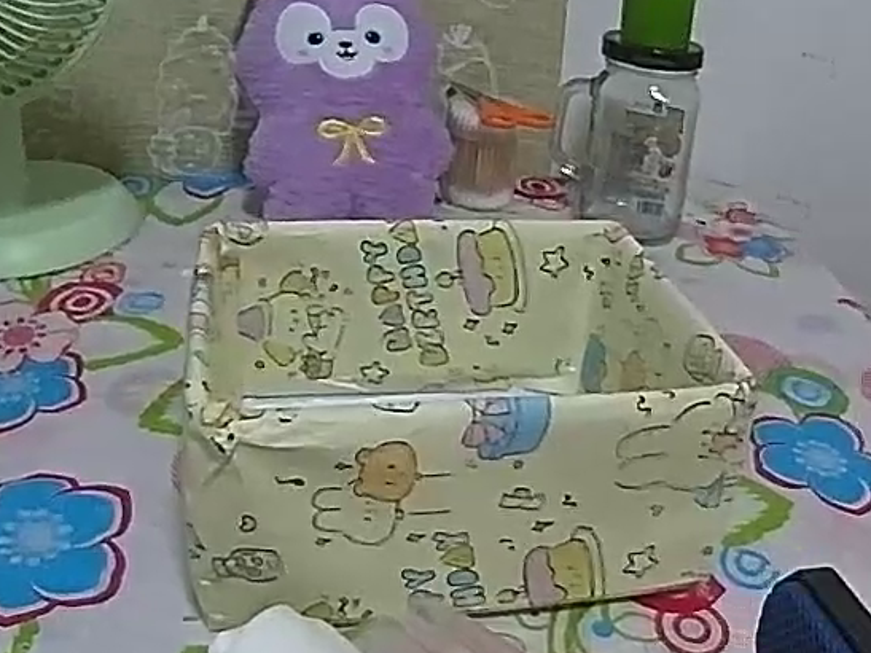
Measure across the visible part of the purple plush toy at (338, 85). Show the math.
Physical size ~ 12.9 cm
Edge pixels: (249, 96), (434, 74)
Apparent size = sqrt((434 - 249)**2 + (96 - 74)**2) = 186 px
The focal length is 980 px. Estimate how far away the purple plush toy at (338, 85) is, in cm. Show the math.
Depth = focal length * physical size / apparent size = 980 * 12.9 / 186 = 68.0 cm
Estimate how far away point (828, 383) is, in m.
0.52
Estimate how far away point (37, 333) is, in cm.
53.9
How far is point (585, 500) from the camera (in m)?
0.33
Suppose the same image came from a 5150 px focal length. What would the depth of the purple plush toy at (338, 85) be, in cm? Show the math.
Depth = focal length * physical size / apparent size = 5150 * 12.9 / 186 = 357.2 cm
